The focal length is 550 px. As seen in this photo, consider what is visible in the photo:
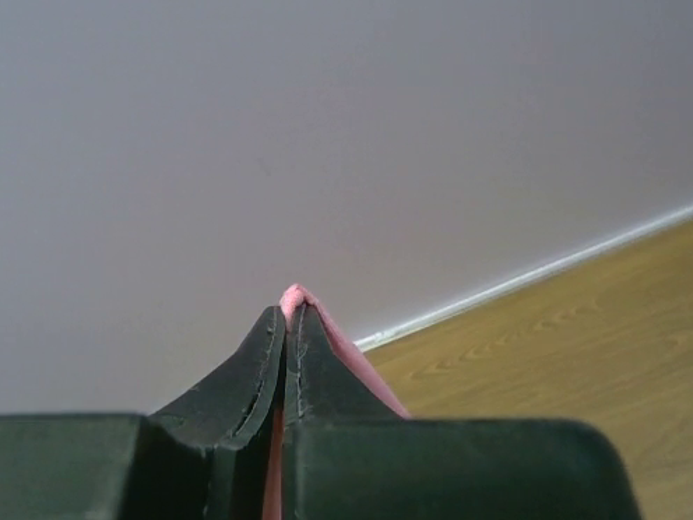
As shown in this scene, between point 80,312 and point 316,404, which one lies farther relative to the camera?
point 80,312

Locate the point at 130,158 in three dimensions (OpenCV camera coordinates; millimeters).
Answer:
(-204, -96, 506)

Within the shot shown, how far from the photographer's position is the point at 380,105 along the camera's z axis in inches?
19.90

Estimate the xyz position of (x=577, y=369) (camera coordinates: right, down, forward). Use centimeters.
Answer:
(25.6, 12.1, 63.2)

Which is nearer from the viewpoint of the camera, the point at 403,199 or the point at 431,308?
the point at 403,199

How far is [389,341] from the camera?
770 millimetres

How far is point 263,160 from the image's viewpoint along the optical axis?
1.740 feet

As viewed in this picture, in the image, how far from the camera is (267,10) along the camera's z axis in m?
0.426

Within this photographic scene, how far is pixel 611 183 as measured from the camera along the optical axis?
2.049 feet

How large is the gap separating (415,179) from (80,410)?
615 millimetres

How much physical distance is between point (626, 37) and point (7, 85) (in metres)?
0.532

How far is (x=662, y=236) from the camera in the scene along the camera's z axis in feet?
2.214

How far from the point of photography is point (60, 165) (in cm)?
49.8

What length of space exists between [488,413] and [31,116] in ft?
1.847

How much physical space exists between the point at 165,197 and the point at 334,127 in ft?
0.604

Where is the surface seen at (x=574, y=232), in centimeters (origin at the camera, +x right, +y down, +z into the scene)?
(27.3, -3.3, 67.8)

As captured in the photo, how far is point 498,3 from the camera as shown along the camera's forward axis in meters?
0.451

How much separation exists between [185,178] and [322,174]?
136 millimetres

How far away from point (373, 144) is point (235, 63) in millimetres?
155

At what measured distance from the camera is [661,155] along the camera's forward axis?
1.986 ft

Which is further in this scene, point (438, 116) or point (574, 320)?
point (574, 320)

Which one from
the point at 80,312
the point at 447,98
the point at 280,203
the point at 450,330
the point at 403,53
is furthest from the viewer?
the point at 450,330

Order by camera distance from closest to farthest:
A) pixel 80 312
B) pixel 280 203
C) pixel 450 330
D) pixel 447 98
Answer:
pixel 447 98 → pixel 280 203 → pixel 80 312 → pixel 450 330
